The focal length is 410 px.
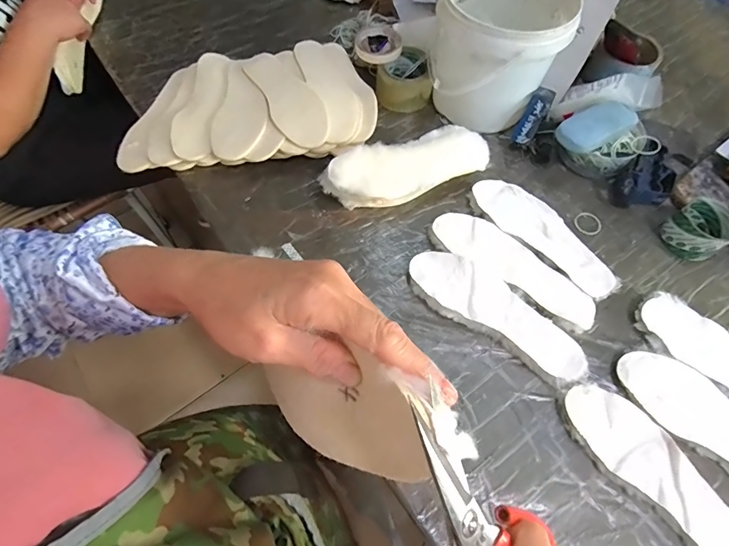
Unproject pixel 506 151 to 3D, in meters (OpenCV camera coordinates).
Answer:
(0.253, -0.216, 0.731)

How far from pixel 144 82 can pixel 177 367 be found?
0.918 meters

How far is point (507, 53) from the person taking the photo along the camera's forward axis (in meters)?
0.589

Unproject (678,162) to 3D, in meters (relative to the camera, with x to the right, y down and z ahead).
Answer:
(0.543, -0.191, 0.710)

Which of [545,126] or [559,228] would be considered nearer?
[559,228]

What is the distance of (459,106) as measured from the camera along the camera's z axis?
27.97 inches

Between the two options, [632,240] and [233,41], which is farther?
[233,41]

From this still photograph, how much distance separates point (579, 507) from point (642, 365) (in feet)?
0.659

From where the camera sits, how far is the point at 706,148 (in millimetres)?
726

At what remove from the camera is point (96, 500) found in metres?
0.196

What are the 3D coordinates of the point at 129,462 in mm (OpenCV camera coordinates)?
(-129, 104, 225)

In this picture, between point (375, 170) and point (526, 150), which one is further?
point (526, 150)

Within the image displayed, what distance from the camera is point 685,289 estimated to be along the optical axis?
2.005 ft

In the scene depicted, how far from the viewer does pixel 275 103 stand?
0.691m

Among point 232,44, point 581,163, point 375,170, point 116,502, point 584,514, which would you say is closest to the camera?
point 116,502

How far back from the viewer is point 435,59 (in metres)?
0.713

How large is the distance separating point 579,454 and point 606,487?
43 millimetres

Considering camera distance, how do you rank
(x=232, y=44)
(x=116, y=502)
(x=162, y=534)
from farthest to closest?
(x=232, y=44) > (x=162, y=534) > (x=116, y=502)

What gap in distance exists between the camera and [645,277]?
62.1 centimetres

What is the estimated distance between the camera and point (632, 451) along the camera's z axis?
49.2 centimetres

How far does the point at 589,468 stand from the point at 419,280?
310mm

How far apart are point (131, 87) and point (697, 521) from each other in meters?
1.062

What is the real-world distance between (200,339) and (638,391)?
4.044 ft
